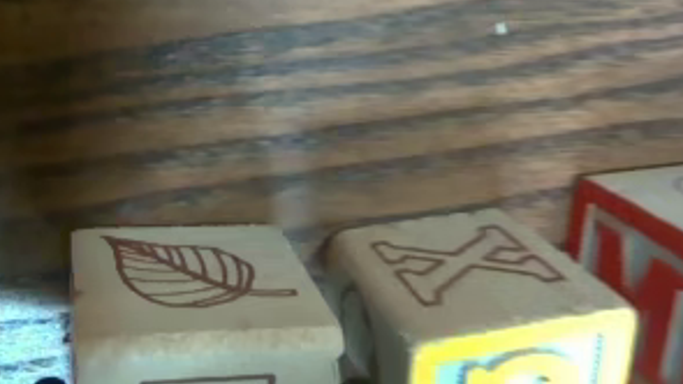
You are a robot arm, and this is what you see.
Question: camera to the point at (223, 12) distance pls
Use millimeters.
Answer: Roughly 99 millimeters.

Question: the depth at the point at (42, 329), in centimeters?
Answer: Roughly 10.8 centimeters.

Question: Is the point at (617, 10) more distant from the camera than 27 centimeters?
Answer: No.

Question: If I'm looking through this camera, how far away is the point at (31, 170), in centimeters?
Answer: Roughly 9.8 centimeters.

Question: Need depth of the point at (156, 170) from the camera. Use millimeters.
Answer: Roughly 104 millimeters.

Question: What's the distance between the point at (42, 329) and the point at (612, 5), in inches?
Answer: Roughly 3.8 inches.

